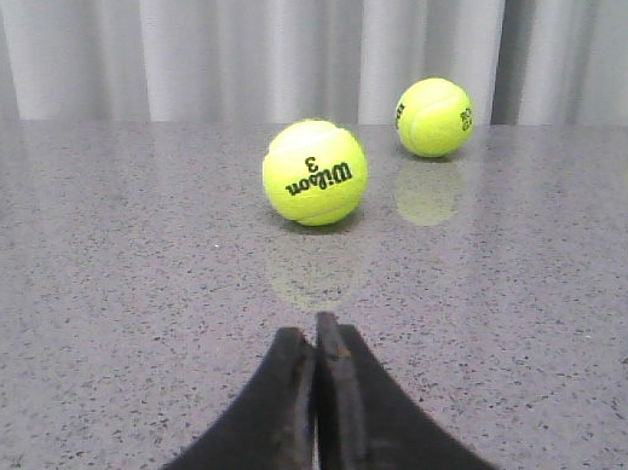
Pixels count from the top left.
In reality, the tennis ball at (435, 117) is 6 cm wide.
